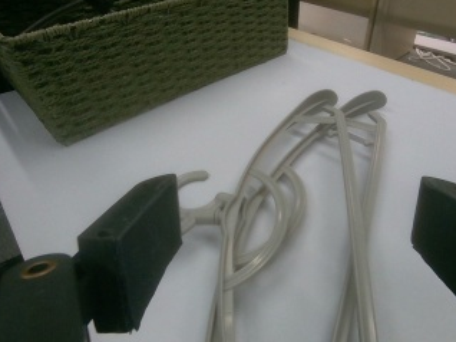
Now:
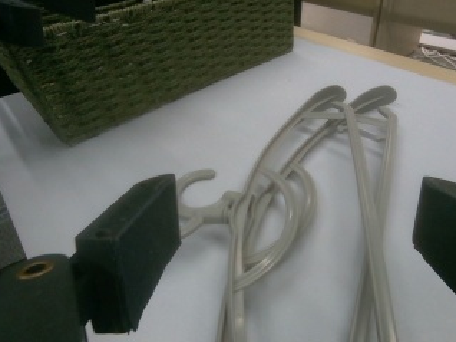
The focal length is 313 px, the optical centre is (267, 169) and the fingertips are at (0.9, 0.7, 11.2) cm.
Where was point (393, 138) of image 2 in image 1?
[382, 143]
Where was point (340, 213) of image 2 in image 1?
[328, 215]
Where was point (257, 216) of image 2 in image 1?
[248, 217]
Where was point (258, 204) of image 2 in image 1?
[249, 206]
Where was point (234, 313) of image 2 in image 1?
[224, 312]
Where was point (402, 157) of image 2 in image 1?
[389, 161]
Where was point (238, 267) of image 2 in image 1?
[229, 267]
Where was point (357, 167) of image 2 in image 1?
[345, 170]
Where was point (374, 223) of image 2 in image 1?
[360, 224]
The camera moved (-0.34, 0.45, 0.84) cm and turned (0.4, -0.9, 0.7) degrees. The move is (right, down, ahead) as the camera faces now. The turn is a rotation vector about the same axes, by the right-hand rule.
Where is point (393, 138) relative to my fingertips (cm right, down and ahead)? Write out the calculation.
In image 1: (382, 143)
Lens distortion: small
Corrected for the turn = (382, 143) rotated by (-0.4, 0.9, -0.7) degrees = (387, 144)
Shift in x = 387 - 393 = -6 px, too small to triangulate
Estimated depth ≈ 31.5 cm
Right of the camera = (x - centre x) * depth / focal length = (393 - 267) * 31.5 / 313 = 12.7 cm
Down from the camera = (y - centre y) * depth / focal length = (138 - 169) * 31.5 / 313 = -3.1 cm
Offset = (right, down, depth) - fingertips = (12.7, -3.1, 31.5) - (0.9, 0.7, 11.2) = (11.8, -3.8, 20.3) cm
Between the fingers? no
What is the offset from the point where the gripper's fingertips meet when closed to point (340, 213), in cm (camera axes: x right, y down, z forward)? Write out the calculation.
In image 1: (328, 215)
Lens distortion: small
Corrected for the turn = (328, 215) rotated by (-0.4, 0.9, -0.7) degrees = (334, 217)
Shift in x = 334 - 340 = -6 px, too small to triangulate
Estimated depth ≈ 26.6 cm
Right of the camera = (x - centre x) * depth / focal length = (340 - 267) * 26.6 / 313 = 6.2 cm
Down from the camera = (y - centre y) * depth / focal length = (213 - 169) * 26.6 / 313 = 3.7 cm
Offset = (right, down, depth) - fingertips = (6.2, 3.7, 26.6) - (0.9, 0.7, 11.2) = (5.3, 3.0, 15.4) cm
Between the fingers? no
